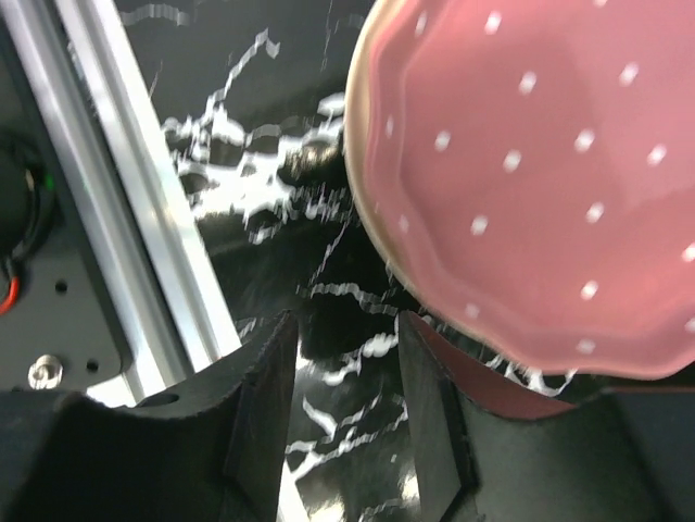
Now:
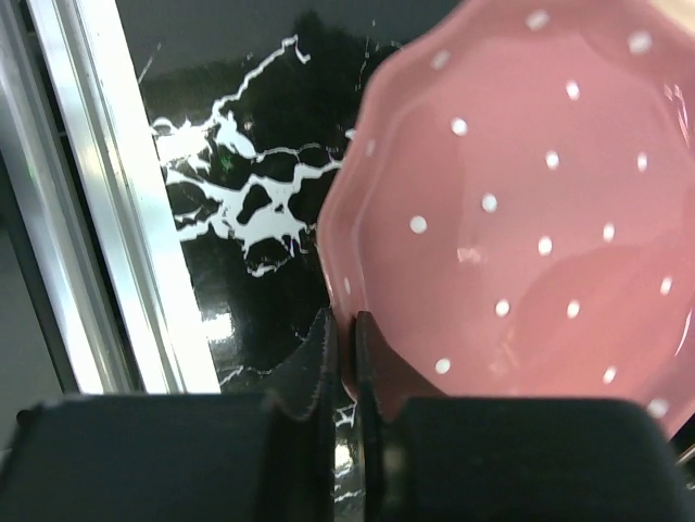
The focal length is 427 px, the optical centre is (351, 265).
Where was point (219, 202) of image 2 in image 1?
[220, 183]
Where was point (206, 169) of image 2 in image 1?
[207, 156]
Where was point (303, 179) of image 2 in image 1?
[287, 150]
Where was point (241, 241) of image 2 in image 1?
[241, 215]
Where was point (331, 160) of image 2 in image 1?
[310, 128]
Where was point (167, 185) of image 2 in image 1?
[179, 176]
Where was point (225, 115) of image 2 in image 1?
[217, 107]
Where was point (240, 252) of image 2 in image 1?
[241, 225]
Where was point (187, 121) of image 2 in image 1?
[189, 116]
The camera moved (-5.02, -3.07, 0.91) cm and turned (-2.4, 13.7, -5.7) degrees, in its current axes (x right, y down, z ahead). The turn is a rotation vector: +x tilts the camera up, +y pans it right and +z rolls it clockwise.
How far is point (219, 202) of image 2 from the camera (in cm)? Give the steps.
In image 1: (220, 183)
Lens distortion: small
Without the rotation = (220, 183) rotated by (2.4, -13.7, 5.7) degrees = (106, 134)
Parallax in x = 106 - 219 = -113 px
Pixels from centre = 106 - 351 = -245 px
Depth = (focal length · move right - pixels from centre · move ahead) / parallax = (427 · (-5.02) - (-245) · 0.91) / (-113) = (-2143.54 - (-222.95)) / (-113) = -1920.59 / (-113) = 17.0 cm
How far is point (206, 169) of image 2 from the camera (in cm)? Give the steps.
In image 1: (207, 156)
Lens distortion: small
Without the rotation = (207, 156) rotated by (2.4, -13.7, 5.7) degrees = (93, 101)
Parallax in x = 93 - 206 = -113 px
Pixels from centre = 93 - 351 = -258 px
Depth = (focal length · move right - pixels from centre · move ahead) / parallax = (427 · (-5.02) - (-258) · 0.91) / (-113) = (-2143.54 - (-234.78)) / (-113) = -1908.76 / (-113) = 16.9 cm
